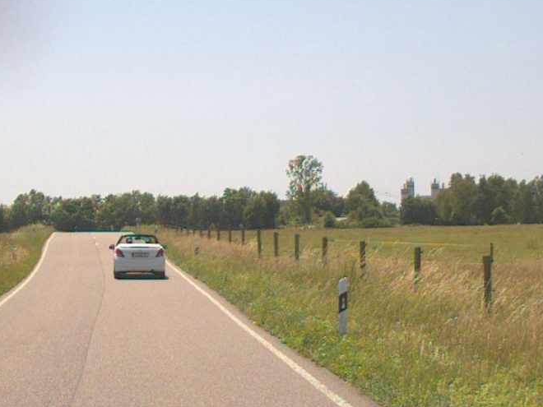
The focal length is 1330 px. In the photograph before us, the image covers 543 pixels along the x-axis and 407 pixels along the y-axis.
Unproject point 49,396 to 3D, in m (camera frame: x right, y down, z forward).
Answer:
(-2.24, 1.87, 13.30)

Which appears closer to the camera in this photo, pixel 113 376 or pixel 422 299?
pixel 113 376

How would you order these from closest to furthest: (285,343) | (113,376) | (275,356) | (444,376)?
(444,376) → (113,376) → (275,356) → (285,343)

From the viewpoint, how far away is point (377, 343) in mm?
17480

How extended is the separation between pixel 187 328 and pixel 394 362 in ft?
30.0

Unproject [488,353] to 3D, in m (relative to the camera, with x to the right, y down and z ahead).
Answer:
(2.63, 1.75, 16.23)

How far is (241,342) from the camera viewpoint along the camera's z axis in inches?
801

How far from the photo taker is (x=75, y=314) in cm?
2729

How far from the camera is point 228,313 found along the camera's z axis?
27.4m

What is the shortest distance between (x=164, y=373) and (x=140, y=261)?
88.7ft

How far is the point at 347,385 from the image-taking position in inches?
574

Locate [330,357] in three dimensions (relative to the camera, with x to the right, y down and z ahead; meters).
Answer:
(0.73, 1.84, 16.66)

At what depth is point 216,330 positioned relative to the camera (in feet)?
74.4

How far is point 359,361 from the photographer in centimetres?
1498

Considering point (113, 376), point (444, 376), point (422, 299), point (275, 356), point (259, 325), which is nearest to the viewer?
point (444, 376)

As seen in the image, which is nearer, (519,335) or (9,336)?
(519,335)

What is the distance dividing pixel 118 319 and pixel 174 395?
40.3 feet

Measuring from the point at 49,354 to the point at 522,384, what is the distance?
24.5ft

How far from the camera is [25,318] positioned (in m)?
27.0

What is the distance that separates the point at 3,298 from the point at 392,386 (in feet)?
78.7

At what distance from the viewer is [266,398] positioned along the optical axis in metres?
13.3

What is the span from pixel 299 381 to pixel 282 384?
0.39 metres

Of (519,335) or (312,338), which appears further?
(312,338)
